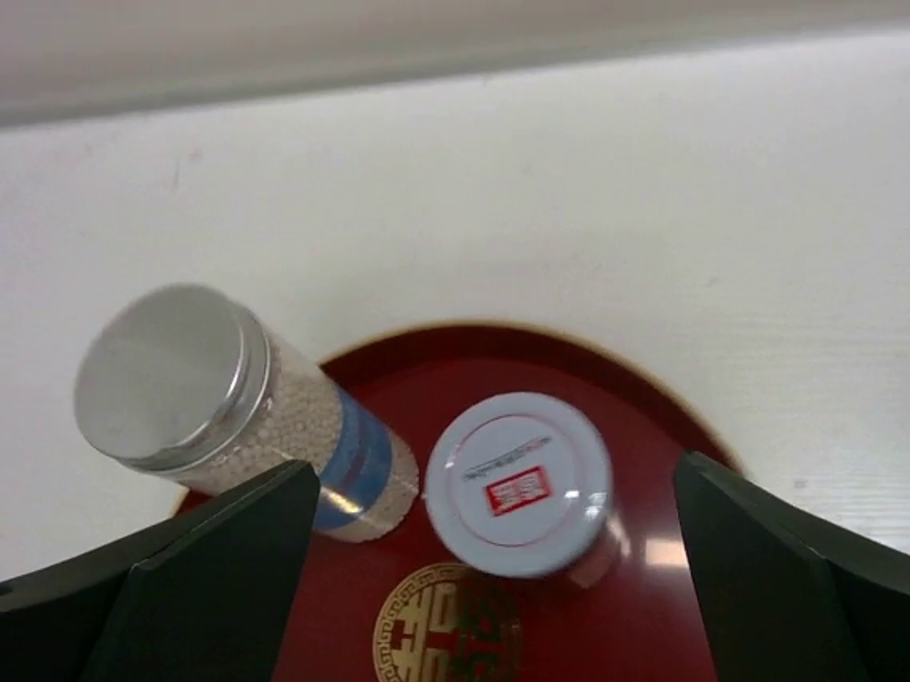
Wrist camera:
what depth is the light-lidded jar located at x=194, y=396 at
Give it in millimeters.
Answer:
177 millimeters
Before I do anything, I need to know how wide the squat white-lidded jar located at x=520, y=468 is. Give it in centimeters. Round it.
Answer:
6 centimeters
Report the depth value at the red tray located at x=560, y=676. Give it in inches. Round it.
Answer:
10 inches
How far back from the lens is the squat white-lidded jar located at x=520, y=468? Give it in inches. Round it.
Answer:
8 inches
